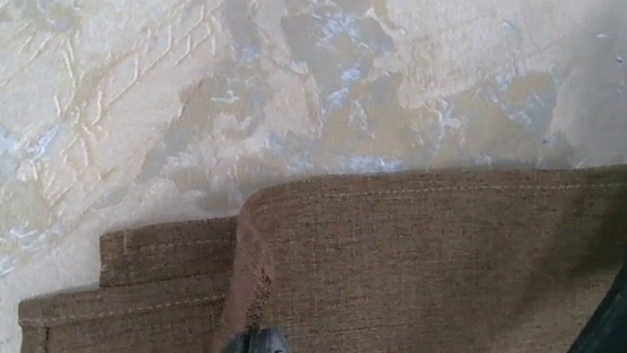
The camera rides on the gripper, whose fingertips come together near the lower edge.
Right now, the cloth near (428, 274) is 0.097 meters from the gripper tips.
